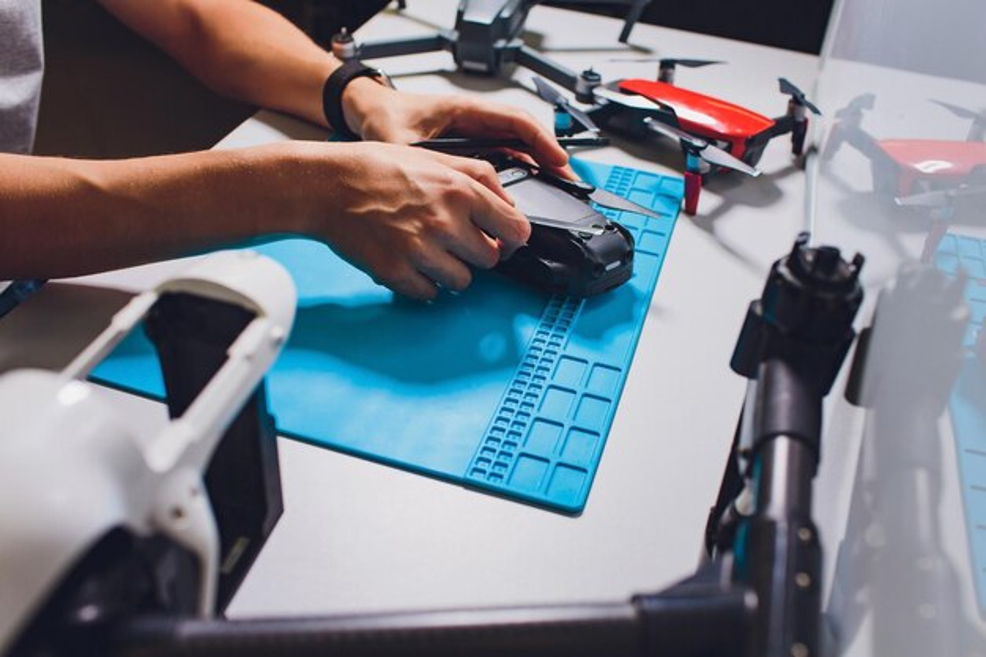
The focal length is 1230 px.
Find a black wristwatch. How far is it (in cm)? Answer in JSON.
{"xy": [339, 89], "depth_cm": 92.2}
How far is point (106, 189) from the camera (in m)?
0.733
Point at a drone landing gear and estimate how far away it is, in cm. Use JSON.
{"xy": [692, 181], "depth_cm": 86.3}
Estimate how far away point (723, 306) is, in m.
0.788
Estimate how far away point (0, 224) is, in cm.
70.7
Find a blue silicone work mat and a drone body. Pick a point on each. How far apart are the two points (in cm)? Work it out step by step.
Blue silicone work mat: pixel (457, 364), depth ≈ 72.5 cm
Drone body: pixel (682, 122), depth ≈ 92.3 cm
Difference in the image plane ≈ 24.1 cm
Depth difference = 92.3 − 72.5 = 19.8 cm
Distance = √(difference in the image plane² + depth difference²) = √(24.1² + 19.8²) = 31.2 cm
